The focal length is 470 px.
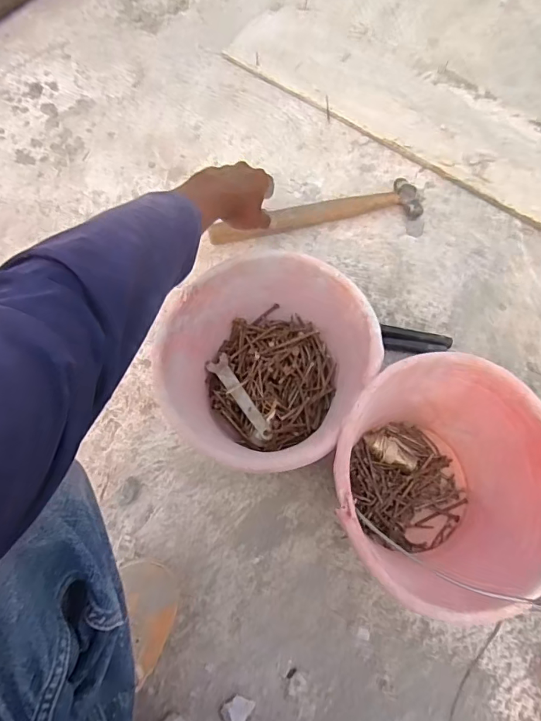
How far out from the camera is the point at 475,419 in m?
0.57

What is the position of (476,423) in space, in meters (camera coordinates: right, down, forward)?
(0.250, 0.077, 0.572)

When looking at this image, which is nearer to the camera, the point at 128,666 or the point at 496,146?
the point at 128,666

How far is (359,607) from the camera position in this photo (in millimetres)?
566

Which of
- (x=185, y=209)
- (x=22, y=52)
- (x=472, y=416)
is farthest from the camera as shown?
(x=22, y=52)

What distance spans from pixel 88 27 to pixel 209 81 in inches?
10.44

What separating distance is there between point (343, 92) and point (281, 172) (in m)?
0.20

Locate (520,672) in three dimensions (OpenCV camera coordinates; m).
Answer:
(0.289, 0.361, 0.546)

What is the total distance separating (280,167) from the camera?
2.560 feet

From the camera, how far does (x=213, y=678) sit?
1.764ft

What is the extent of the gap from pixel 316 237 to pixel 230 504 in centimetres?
42.0

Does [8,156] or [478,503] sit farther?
[8,156]

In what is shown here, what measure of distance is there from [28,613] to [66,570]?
0.04 meters

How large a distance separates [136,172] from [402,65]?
1.644 ft

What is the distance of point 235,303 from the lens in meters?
0.60

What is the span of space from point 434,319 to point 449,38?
1.967ft

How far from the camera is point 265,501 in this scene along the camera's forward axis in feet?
1.99

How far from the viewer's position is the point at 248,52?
85.2 cm

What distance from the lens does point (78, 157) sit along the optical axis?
0.78 metres

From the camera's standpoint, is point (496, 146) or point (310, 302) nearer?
point (310, 302)

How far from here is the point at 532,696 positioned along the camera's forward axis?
0.54 m

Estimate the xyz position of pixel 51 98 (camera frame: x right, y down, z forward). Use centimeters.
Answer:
(-38.3, -46.0, 82.5)

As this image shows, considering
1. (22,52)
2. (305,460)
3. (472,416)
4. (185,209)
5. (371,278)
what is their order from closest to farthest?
(185,209)
(305,460)
(472,416)
(371,278)
(22,52)
